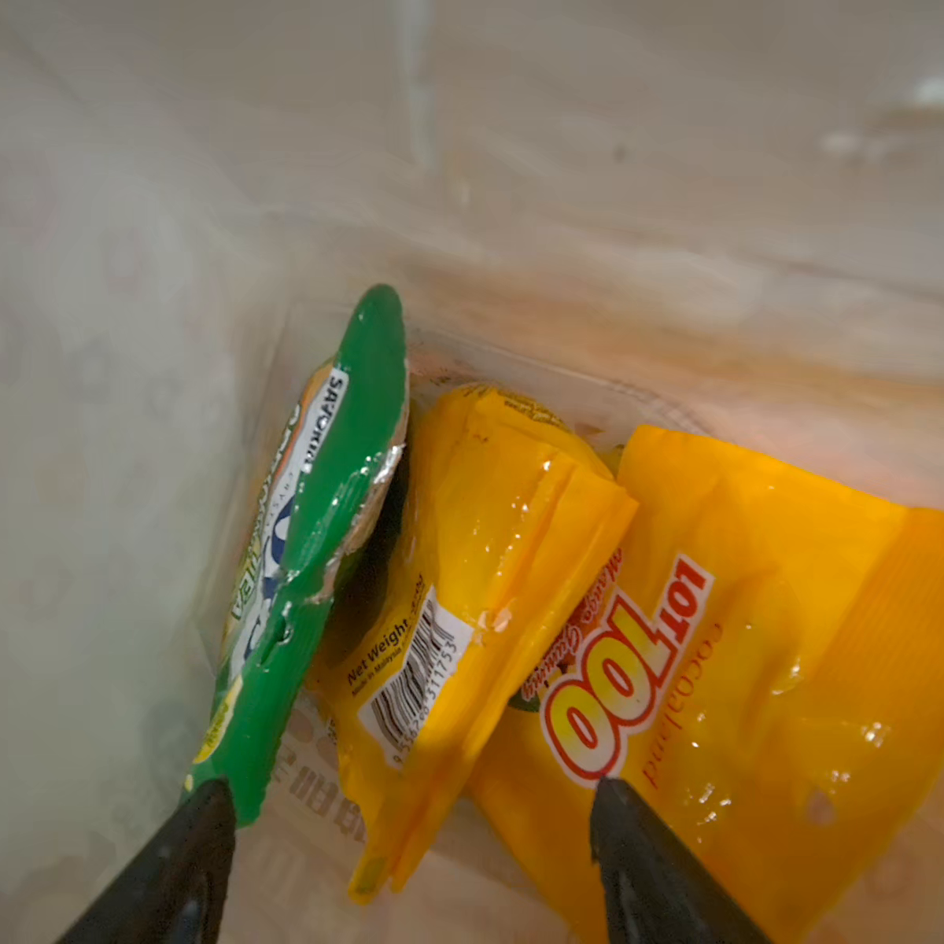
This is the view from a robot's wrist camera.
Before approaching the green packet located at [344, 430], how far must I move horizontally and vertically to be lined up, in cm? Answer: 1.5 centimeters left / 4.4 centimeters up
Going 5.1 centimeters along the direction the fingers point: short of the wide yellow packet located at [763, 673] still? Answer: no
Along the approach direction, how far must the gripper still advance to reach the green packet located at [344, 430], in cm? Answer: 6.6 centimeters
